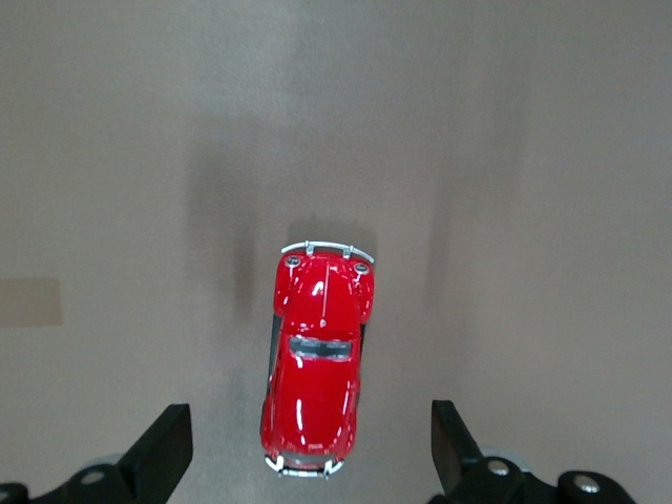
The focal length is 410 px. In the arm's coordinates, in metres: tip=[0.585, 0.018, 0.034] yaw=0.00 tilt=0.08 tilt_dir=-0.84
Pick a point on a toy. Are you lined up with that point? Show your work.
Toy: at (315, 362)
Going straight down, the gripper lands at: (313, 398)
Gap right in the image ≈ 0.001 m
Gap up in the image ≈ 0.016 m
Image right, in the arm's axes = (cos(yaw), sin(yaw)) = (cos(0.00), sin(0.00)) = (1.000, 0.000)
Image up, in the arm's axes = (-sin(yaw), cos(yaw)) = (0.000, 1.000)
Move = gap right × image right + gap up × image up = 0.001 × (1.000, 0.000) + 0.016 × (0.000, 1.000) = (0.001, 0.016) m
New position = tip + move = (0.585, 0.018) + (0.001, 0.016) = (0.586, 0.034) m
Distance to move = √(0.001² + 0.016²) = 0.016 m
Lined up (within 0.02 m)? 0.016 < 0.02, so yes
